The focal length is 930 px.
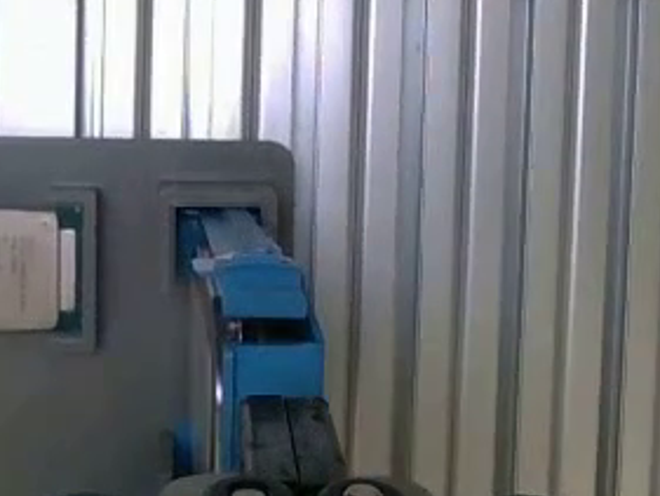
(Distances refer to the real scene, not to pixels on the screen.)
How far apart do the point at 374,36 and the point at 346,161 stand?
47mm

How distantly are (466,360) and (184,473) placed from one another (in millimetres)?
113

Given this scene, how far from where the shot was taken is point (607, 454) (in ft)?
1.237

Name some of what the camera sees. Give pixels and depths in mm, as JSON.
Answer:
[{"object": "holder tray", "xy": [120, 438], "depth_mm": 341}, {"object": "small square chip", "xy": [8, 269], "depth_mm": 310}, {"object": "disk", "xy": [254, 311], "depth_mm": 179}]

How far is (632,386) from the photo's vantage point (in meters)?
0.374

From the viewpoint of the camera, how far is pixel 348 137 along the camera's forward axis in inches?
13.53

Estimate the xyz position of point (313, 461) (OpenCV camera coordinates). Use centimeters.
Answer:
(-0.3, 2.9, 13.0)

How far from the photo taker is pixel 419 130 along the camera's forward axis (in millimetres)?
349

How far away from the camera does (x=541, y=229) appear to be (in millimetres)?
359

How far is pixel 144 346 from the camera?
1.105 feet

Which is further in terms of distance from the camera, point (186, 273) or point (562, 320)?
point (562, 320)

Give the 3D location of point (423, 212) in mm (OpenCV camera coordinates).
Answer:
(34, -14, 352)

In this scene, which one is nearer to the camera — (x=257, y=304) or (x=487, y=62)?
(x=257, y=304)

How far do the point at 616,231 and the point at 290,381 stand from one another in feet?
0.720

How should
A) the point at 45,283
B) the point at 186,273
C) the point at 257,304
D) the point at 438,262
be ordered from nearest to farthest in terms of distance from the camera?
the point at 257,304, the point at 45,283, the point at 186,273, the point at 438,262

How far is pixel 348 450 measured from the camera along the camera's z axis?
360 mm

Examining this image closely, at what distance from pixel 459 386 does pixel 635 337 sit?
0.228 feet

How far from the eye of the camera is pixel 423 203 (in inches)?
13.82
